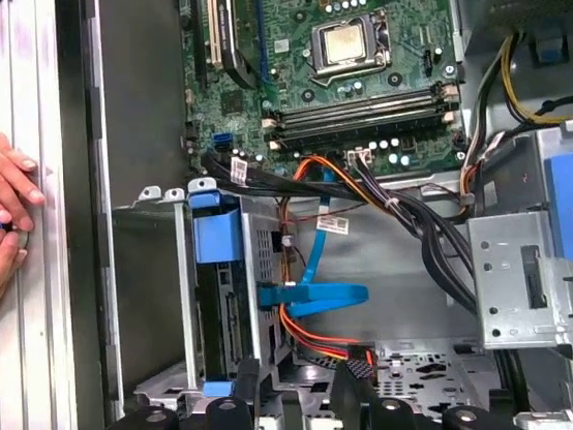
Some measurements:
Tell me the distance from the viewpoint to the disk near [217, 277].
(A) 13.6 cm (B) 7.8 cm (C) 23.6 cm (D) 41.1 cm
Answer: C
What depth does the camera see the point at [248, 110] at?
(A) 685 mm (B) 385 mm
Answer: B
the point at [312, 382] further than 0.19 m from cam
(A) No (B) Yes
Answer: B
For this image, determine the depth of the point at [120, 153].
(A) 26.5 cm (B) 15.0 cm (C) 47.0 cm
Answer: A
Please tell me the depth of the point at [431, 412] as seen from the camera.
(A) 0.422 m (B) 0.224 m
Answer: B
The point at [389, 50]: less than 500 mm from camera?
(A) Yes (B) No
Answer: A
